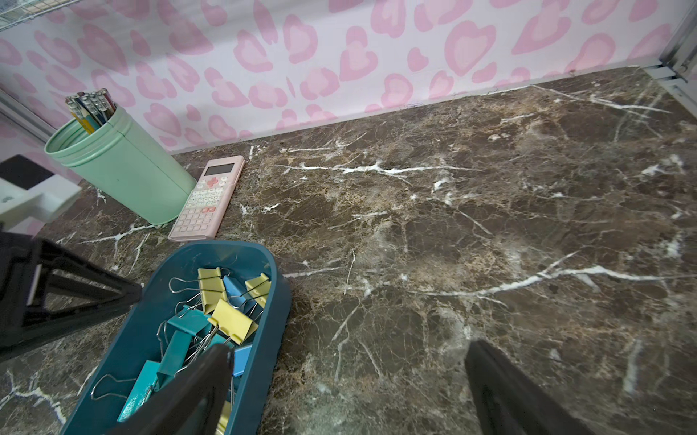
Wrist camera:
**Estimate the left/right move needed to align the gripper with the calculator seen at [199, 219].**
Left by 23.6 centimetres

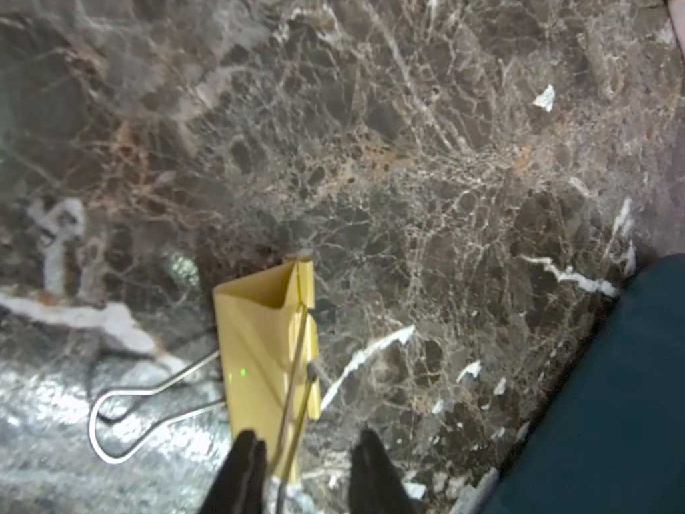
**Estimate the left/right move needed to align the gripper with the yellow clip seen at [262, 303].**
Left by 1.1 centimetres

